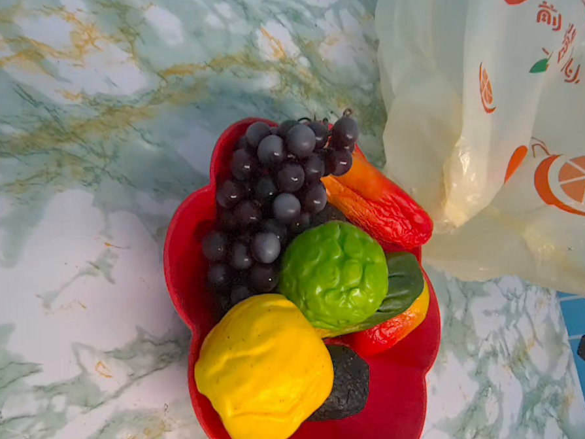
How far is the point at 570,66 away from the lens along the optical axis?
461 mm

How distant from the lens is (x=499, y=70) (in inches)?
15.90

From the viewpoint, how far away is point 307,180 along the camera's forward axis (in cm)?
28.3

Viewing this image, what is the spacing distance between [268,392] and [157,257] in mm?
124

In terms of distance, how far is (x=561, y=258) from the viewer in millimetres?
375

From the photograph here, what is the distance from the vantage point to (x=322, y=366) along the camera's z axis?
0.23m

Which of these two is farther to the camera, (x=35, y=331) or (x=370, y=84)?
(x=370, y=84)

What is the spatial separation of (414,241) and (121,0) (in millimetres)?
282

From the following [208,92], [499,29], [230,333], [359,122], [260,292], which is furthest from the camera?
[359,122]

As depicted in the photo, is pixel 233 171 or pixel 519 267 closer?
pixel 233 171

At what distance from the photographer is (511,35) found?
16.35 inches

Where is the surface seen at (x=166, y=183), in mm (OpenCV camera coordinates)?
(-91, -24, 309)

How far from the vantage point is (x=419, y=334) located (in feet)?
1.24

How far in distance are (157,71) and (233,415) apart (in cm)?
23.9

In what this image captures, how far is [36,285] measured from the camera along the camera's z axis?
0.781ft

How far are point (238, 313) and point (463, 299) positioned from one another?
359mm

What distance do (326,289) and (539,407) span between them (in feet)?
1.51

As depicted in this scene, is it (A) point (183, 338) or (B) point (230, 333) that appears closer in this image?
(B) point (230, 333)

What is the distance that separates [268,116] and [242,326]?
214 mm

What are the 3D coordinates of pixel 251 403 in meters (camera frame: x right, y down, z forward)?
(-0.020, 0.085, 0.212)

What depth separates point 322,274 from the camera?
251mm

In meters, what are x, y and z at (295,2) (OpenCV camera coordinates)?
(0.001, -0.203, 0.456)

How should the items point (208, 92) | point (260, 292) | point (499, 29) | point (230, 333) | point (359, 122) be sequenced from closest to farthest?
1. point (230, 333)
2. point (260, 292)
3. point (208, 92)
4. point (499, 29)
5. point (359, 122)
